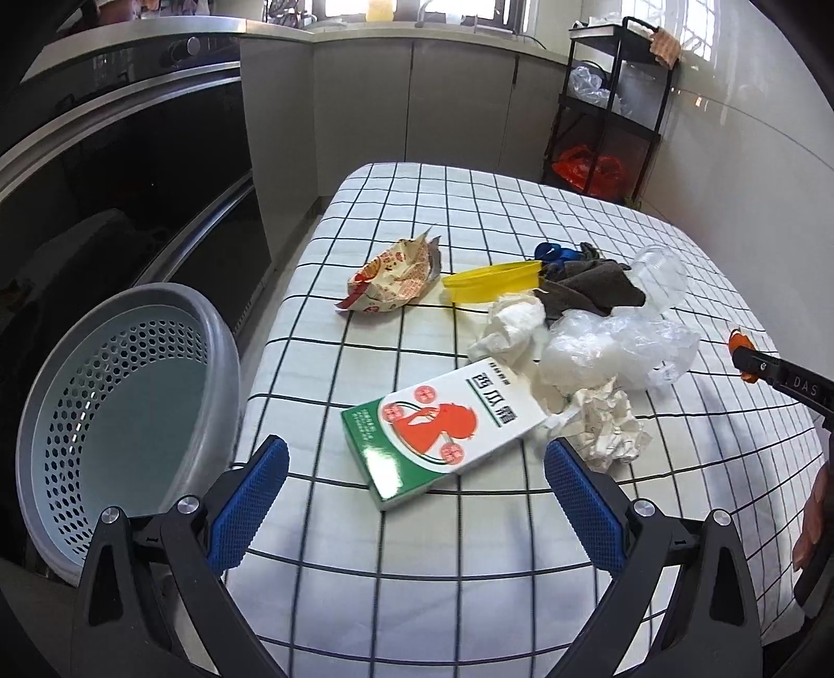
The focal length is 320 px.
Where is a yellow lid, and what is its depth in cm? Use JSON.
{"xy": [479, 286], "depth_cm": 20.5}
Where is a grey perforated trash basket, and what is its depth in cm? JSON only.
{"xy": [163, 422], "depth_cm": 29.2}
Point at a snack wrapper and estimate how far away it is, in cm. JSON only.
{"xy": [397, 274], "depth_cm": 25.6}
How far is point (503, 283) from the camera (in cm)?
20.1
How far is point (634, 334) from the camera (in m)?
0.167
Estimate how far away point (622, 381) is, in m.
0.174
